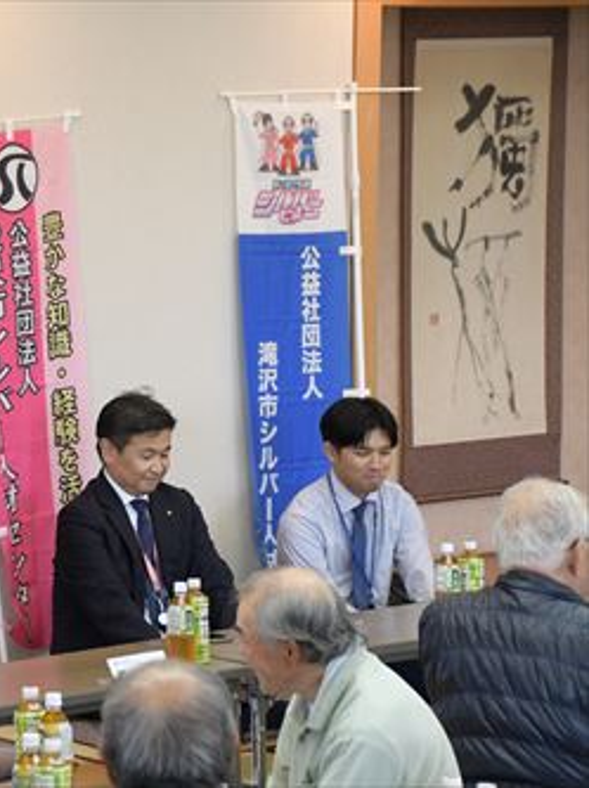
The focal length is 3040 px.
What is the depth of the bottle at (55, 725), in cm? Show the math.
Edges: (48, 690), (69, 761)
True size: about 14.1 cm
Apparent size = sqrt((69 - 48)^2 + (761 - 690)^2) = 74 px
Distance = focal length * true size / apparent size = 3040 * 14.1 / 74 = 579.2 cm
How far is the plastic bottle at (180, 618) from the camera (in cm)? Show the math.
Edges: (175, 583), (189, 661)
True size: about 19.0 cm
Apparent size = sqrt((189 - 175)^2 + (661 - 583)^2) = 79 px
Distance = focal length * true size / apparent size = 3040 * 19.0 / 79 = 731.1 cm
